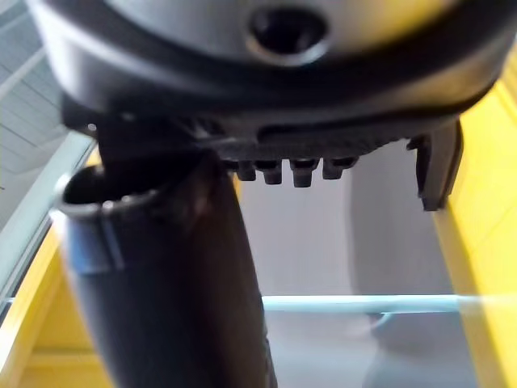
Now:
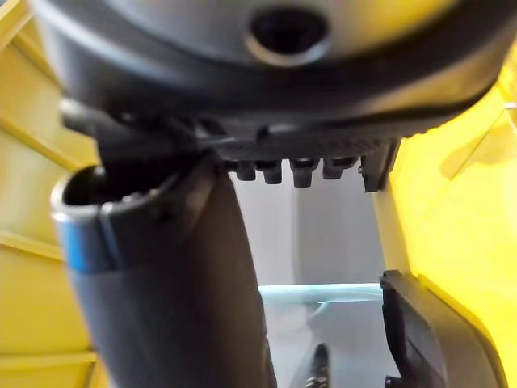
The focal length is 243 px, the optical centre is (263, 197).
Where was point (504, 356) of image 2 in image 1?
out of view
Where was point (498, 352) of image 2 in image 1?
out of view
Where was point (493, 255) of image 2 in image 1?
out of view
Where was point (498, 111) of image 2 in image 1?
out of view
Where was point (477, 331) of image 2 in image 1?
out of view
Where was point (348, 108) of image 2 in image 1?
on the gripper
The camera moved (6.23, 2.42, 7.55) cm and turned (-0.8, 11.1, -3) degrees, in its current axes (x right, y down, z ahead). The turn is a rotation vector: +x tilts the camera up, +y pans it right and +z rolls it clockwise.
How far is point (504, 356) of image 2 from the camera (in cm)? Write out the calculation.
Same point in image 1: out of view, so can't triangulate
Depth ≈ 11.4 cm
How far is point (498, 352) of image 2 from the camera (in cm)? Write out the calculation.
Same point in image 1: out of view, so can't triangulate
Depth ≈ 11.7 cm
